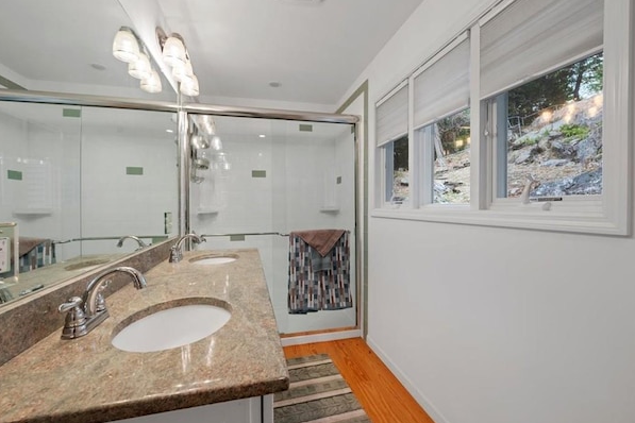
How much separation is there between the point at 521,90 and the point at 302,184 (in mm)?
1935

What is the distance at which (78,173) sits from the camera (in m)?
0.84

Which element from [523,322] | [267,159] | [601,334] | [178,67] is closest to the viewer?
[601,334]

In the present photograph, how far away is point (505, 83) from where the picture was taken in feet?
3.38

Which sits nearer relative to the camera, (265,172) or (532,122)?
(532,122)

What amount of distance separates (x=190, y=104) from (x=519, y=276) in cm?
215

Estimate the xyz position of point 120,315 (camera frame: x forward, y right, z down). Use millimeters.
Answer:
(767, -567, 298)

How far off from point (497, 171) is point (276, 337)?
3.74 feet

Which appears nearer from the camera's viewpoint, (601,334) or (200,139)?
(601,334)

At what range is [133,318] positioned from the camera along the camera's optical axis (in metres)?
0.78

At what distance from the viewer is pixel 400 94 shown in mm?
1778

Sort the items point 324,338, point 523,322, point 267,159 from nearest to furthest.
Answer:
point 523,322, point 324,338, point 267,159

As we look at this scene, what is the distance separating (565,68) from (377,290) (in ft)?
5.52

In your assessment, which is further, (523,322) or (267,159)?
(267,159)

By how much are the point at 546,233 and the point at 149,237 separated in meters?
1.68

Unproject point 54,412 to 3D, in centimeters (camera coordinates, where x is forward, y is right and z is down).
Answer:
(40, -39, 30)

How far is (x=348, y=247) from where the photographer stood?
2.44m

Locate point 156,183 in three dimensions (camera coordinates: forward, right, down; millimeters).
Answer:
(1459, -890, -158)

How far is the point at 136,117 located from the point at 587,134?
1.76m

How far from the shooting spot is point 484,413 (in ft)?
3.72

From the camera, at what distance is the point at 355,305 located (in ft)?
7.98

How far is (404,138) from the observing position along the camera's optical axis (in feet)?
6.18

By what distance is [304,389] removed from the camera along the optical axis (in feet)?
5.62
